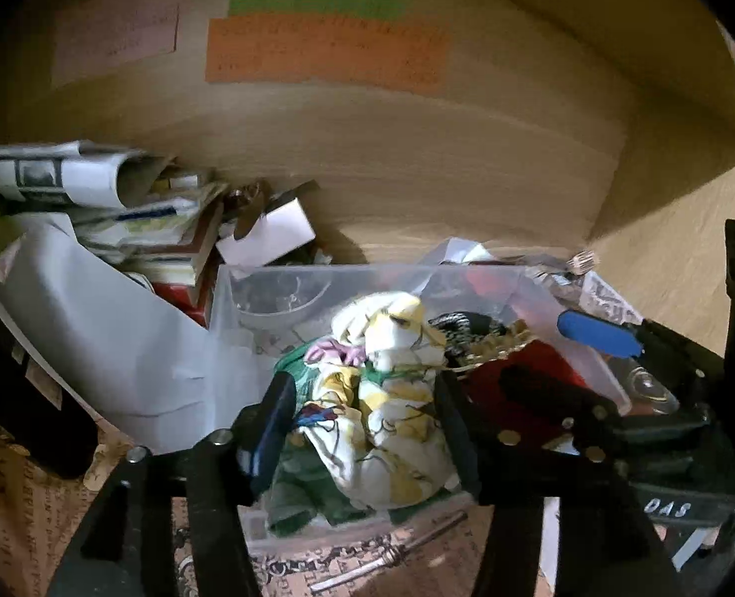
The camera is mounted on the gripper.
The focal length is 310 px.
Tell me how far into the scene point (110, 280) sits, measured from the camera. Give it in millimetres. About 139 mm from the camera.
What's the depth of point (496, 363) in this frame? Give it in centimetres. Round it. The depth is 18 cm.
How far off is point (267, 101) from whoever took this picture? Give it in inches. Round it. Its depth is about 8 in.
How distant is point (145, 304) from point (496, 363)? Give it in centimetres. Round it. Best guess: 23 cm.
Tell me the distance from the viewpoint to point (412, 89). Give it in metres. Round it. About 0.23 m from the camera.
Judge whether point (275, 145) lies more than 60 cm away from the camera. Nope.
